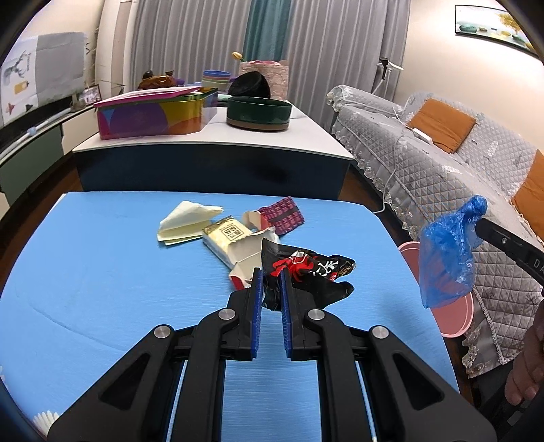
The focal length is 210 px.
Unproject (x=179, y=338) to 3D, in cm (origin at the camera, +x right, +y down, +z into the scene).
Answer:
(-3.7, 4.6, 6.8)

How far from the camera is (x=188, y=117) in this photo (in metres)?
0.323

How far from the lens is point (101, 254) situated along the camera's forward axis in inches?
8.92

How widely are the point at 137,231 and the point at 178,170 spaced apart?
0.437ft

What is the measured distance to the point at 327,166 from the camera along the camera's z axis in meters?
0.370

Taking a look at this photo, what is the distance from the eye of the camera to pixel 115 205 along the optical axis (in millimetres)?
310

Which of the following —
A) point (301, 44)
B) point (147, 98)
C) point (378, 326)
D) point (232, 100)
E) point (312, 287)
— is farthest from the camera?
point (301, 44)

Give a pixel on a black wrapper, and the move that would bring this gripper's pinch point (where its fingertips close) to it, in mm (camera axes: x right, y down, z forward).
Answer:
(305,272), offset (20, -5, -12)

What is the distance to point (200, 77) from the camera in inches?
63.64

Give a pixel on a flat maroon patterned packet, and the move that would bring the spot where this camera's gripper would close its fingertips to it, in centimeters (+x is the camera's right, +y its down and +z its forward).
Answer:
[282, 218], offset (1.6, -4.0, 20.0)

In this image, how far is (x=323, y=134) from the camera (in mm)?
460

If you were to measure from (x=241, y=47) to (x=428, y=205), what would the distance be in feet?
6.632

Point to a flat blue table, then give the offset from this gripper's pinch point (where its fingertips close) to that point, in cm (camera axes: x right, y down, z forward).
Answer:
(102,272), offset (-23.0, 3.3, 7.7)

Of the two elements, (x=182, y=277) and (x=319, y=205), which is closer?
(x=182, y=277)

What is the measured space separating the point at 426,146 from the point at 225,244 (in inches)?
44.71

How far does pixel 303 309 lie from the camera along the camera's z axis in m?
0.084

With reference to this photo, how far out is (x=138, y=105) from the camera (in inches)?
11.09

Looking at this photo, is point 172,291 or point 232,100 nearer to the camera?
point 172,291

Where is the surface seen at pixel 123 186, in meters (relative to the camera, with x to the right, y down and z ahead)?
(-0.304, -0.073, 0.346)

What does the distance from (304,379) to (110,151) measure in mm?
468
